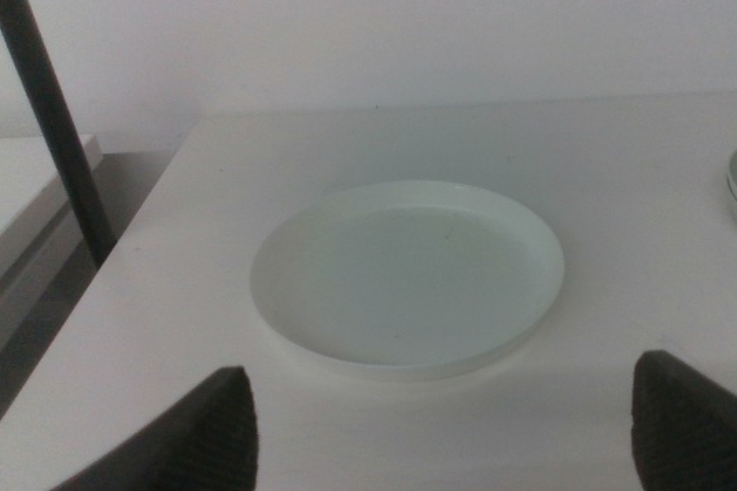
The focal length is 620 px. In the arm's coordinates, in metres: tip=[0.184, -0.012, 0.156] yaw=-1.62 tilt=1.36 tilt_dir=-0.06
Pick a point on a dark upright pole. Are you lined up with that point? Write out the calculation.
Dark upright pole: at (52, 128)
Going straight down, the gripper lands: below the image
Offset right in the image ≈ -0.229 m
Offset up in the image ≈ 0.275 m
Image right, in the arm's axes = (cos(yaw), sin(yaw)) = (cos(-1.62), sin(-1.62)) = (-0.049, -0.999)
Image up, in the arm's axes = (-sin(yaw), cos(yaw)) = (0.999, -0.049)
Move = offset right × image right + offset up × image up = -0.229 × (-0.049, -0.999) + 0.275 × (0.999, -0.049) = (0.286, 0.215) m
Target = tip + move = (0.184, -0.012) + (0.286, 0.215) = (0.470, 0.203) m
Distance to move = √(0.286² + 0.215²) = 0.358 m
Lined up (within 0.02 m)? 0.358 ≥ 0.02, so no
